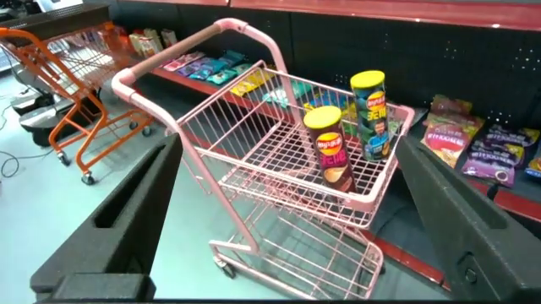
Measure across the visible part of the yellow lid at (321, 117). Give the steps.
Real size ≈ 6.8 cm
Edges: (303, 122), (340, 112)
Size in the image = √((340 − 303)² + (122 − 112)²) = 38 px
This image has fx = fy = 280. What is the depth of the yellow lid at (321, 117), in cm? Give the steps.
Depth = focal length × real size / size in the image = 280 × 6.8 / 38 = 50.1 cm
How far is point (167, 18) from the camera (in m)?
1.683
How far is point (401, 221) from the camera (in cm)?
109.5
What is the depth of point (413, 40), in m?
0.878
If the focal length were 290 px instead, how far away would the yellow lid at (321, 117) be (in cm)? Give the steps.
Depth = focal length × real size / size in the image = 290 × 6.8 / 38 = 51.9 cm
